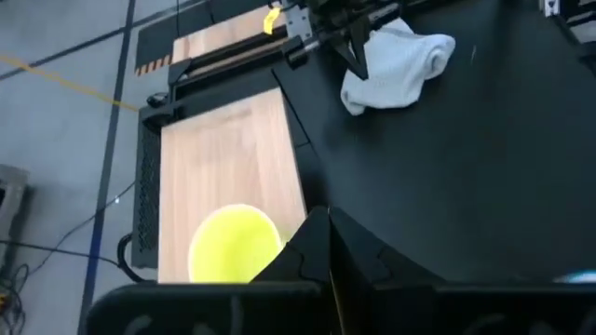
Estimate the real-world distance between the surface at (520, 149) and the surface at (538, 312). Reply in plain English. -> It's about 50.6cm.
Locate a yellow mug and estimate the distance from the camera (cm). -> (237, 246), 31.9cm
